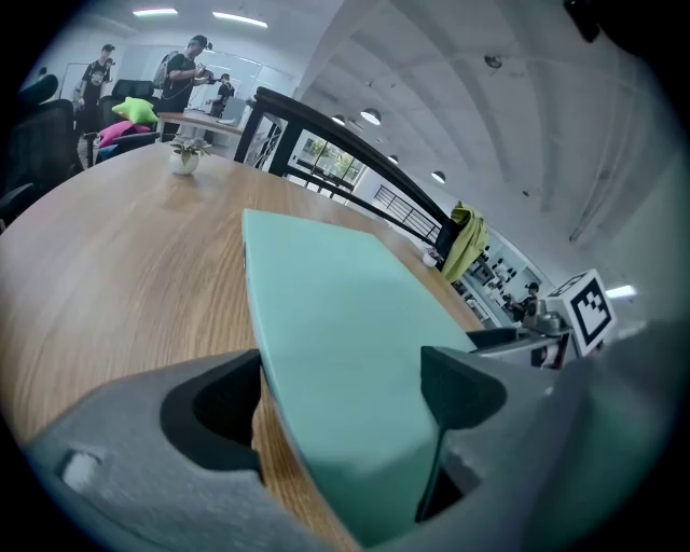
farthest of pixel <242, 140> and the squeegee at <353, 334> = squeegee not visible
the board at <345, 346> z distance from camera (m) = 0.09
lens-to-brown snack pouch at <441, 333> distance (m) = not visible
